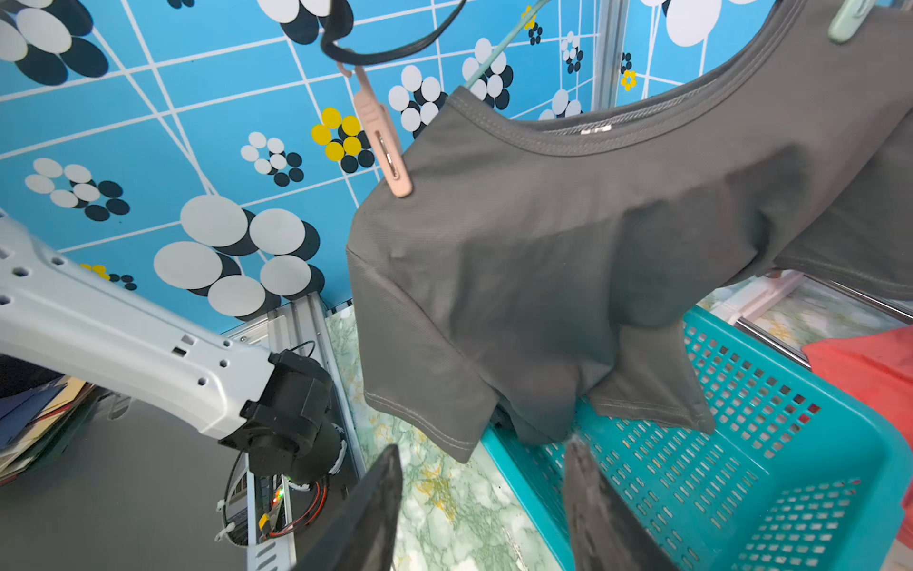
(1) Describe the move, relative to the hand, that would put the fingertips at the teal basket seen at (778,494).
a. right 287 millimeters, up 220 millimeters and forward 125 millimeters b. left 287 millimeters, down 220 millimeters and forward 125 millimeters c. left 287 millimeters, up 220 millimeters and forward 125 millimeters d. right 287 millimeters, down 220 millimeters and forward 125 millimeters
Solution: d
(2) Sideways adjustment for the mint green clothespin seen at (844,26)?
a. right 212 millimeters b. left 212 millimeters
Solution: a
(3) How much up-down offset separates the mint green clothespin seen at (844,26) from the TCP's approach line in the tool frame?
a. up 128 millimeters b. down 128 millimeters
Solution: a
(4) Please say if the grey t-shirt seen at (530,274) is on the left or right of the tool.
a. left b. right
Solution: b
